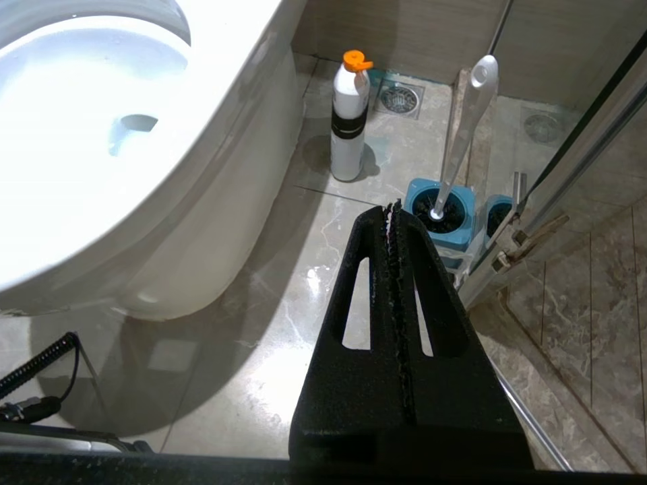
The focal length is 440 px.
<question>Work out how far pixel (593,325) is from the camera's viewpoint.</question>
<answer>69 cm</answer>
<question>Which is at less depth: pixel (324,73) or pixel (456,271)?</question>
<answer>pixel (456,271)</answer>
<question>Does the gap between the lens and pixel (571,370) exceed 27 cm? Write 1 for yes and 0 for no.</question>
<answer>1</answer>
<question>For the log: distance between pixel (611,460) and pixel (456,271)?</question>
<answer>35 cm</answer>
<question>From pixel (593,325), how far is pixel (571,370)?</question>
<answer>9 cm</answer>
<question>Range to pixel (631,418)?</question>
<answer>63 cm</answer>
<question>How far is pixel (91,46) to pixel (631,418)?</question>
<answer>93 cm</answer>
<question>the depth at pixel (611,460)?</question>
<answer>59 cm</answer>
